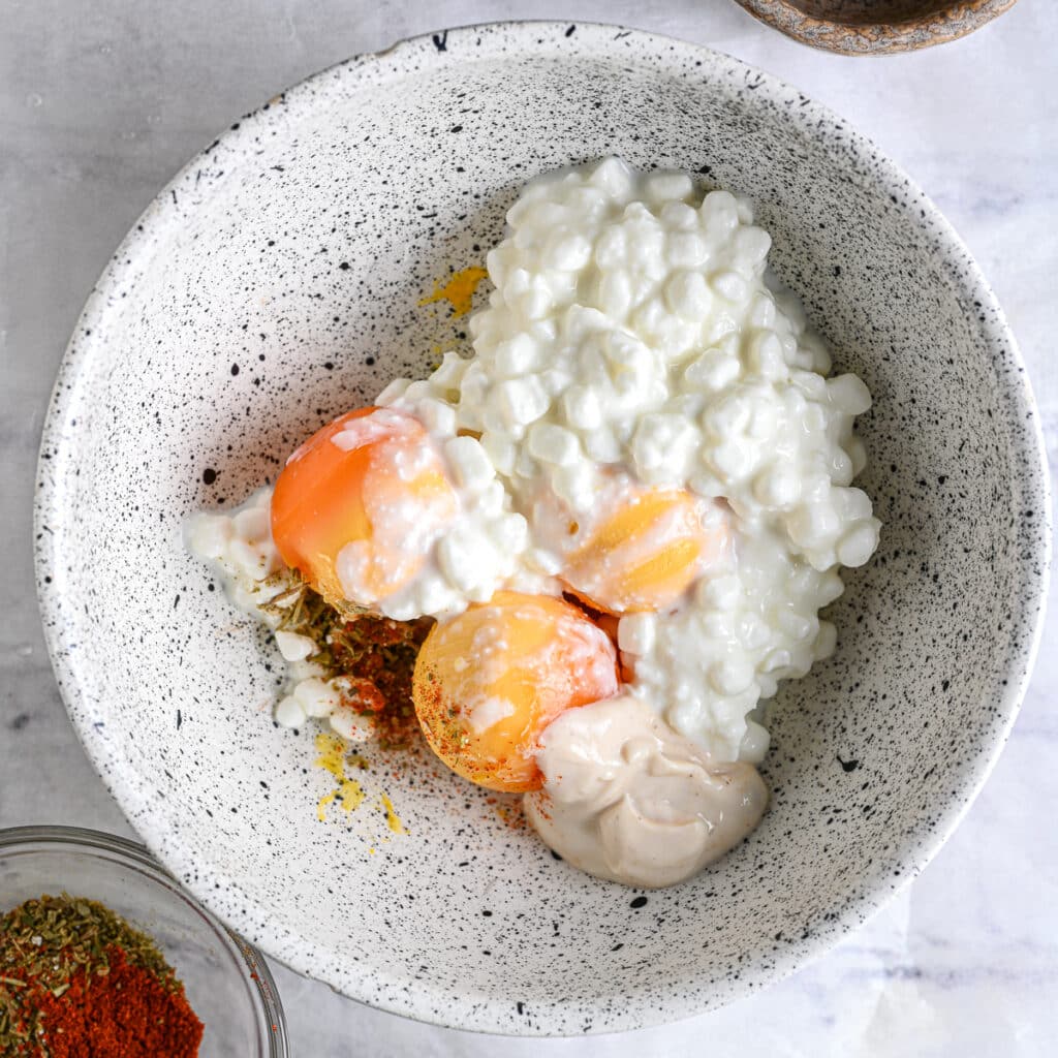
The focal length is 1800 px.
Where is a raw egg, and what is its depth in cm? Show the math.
Position in the image: (508, 685)
Opposite edges: (434, 750), (586, 615)
Span in the image = √((586 - 434)² + (750 - 615)²) = 203 px
Physical span ≈ 4.3 cm
Distance = focal length · physical span / span in the image = 1800 · 4.3 / 203 = 38.1 cm
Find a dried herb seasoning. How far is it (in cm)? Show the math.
Position in the image: (361, 657)
Opposite edges: (291, 587), (417, 734)
Span in the image = √((417 - 291)² + (734 - 587)²) = 194 px
Physical span ≈ 4.4 cm
Distance = focal length · physical span / span in the image = 1800 · 4.4 / 194 = 40.8 cm
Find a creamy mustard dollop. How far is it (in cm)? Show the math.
Position in the image: (640, 796)
Opposite edges: (539, 766), (753, 828)
Span in the image = √((753 - 539)² + (828 - 766)²) = 223 px
Physical span ≈ 4.7 cm
Distance = focal length · physical span / span in the image = 1800 · 4.7 / 223 = 37.9 cm
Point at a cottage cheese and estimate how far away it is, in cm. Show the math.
Position in the image: (670, 408)
Opposite edges: (556, 176), (763, 751)
Span in the image = √((763 - 556)² + (751 - 176)²) = 611 px
Physical span ≈ 12.7 cm
Distance = focal length · physical span / span in the image = 1800 · 12.7 / 611 = 37.4 cm
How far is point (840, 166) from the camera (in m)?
0.36
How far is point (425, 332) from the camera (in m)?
0.41
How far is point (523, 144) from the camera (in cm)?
38.8
